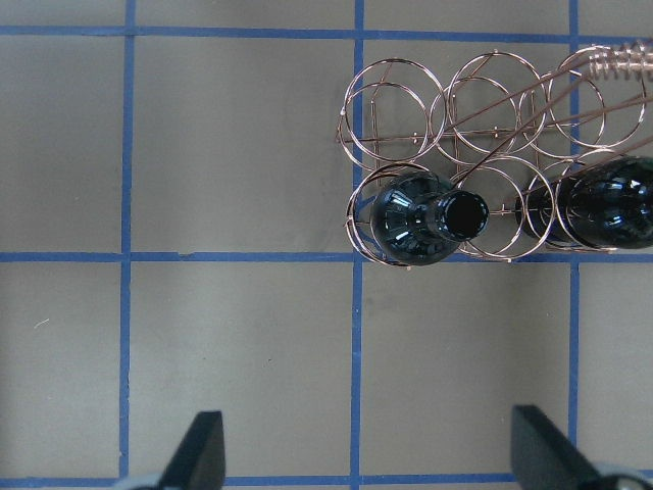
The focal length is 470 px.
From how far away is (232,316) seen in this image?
50.0cm

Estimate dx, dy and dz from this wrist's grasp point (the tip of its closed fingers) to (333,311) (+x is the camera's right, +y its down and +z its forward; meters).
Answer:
(-0.010, 0.015, 0.345)

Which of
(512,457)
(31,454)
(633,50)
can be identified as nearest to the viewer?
(512,457)

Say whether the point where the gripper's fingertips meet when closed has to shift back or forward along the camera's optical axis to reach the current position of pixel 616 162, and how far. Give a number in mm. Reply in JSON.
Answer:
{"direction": "forward", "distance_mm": 207}

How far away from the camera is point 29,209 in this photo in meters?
0.49

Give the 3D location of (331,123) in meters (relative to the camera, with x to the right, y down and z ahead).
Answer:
(-0.002, -0.127, 0.505)

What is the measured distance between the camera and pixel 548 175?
514 millimetres

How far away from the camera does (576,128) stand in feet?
1.70

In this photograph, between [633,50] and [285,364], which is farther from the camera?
[285,364]

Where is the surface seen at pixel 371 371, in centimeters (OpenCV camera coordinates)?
(4.2, 13.9, 50.6)

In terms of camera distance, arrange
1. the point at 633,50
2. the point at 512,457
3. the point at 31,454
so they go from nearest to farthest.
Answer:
1. the point at 512,457
2. the point at 633,50
3. the point at 31,454

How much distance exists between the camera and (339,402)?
0.51 meters

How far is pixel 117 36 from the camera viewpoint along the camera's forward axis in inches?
19.51

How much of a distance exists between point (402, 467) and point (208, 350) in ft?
0.80

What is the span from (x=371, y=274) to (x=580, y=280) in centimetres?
22.9

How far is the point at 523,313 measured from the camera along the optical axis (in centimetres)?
51.3

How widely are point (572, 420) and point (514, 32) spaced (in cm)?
43.0

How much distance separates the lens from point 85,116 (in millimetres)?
494

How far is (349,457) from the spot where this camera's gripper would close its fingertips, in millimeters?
386

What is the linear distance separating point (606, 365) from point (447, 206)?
0.39m

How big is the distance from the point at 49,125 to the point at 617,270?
0.63m

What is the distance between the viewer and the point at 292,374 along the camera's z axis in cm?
50.3

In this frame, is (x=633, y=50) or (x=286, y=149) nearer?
(x=633, y=50)

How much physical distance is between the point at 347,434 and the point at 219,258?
0.23 m

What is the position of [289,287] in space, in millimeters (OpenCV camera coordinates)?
(-46, 48, 503)

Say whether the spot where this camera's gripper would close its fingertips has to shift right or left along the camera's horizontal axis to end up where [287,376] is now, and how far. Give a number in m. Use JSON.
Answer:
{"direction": "left", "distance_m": 0.059}
